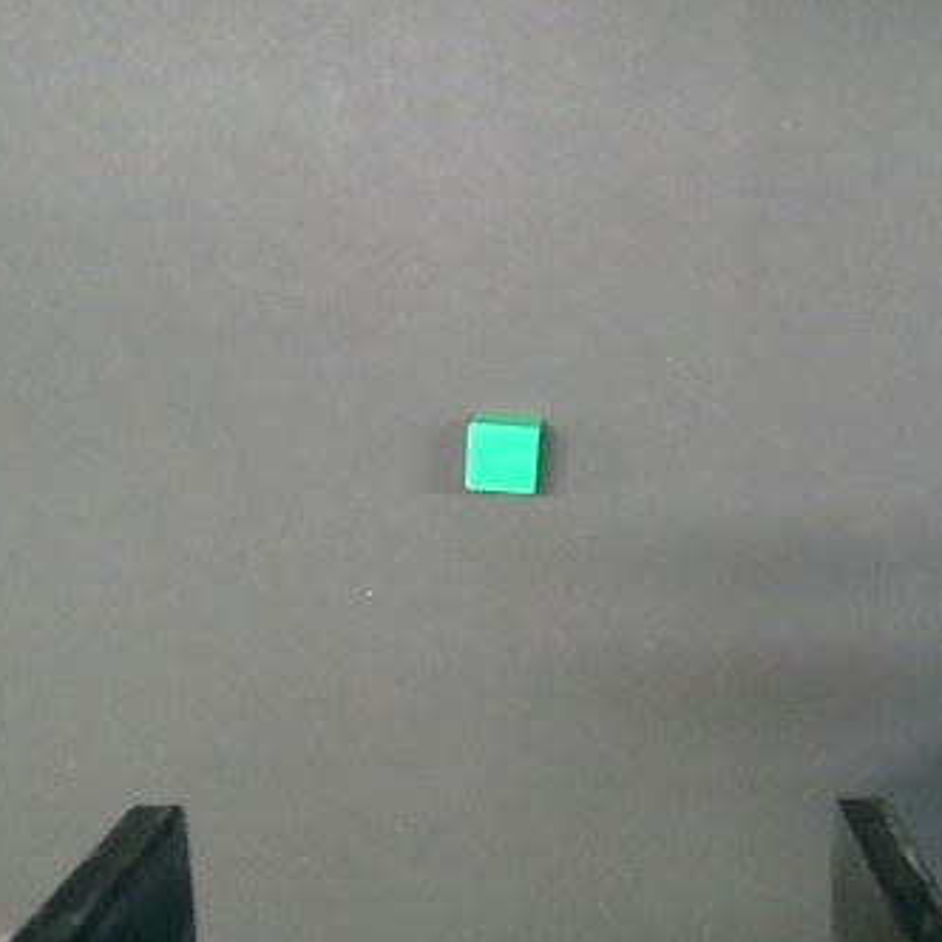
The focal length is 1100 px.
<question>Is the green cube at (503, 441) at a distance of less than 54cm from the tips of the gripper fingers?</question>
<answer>Yes</answer>
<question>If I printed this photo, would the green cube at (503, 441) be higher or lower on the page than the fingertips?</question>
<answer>Higher</answer>
